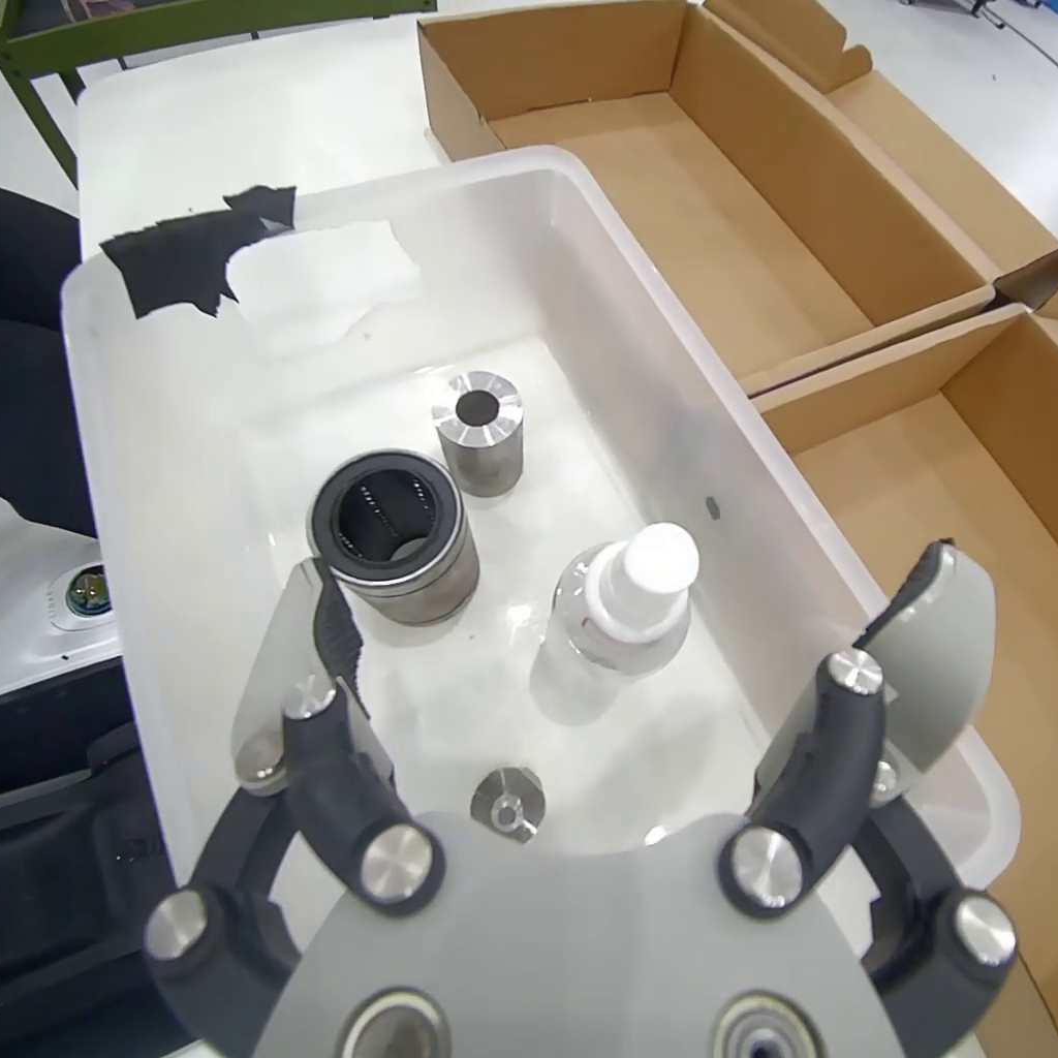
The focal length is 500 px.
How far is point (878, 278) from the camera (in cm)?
30.8
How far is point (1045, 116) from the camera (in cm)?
197.5
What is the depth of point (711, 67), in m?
0.351
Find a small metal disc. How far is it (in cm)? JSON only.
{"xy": [504, 808], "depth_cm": 15.8}
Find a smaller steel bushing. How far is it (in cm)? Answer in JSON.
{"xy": [480, 436], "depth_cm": 20.5}
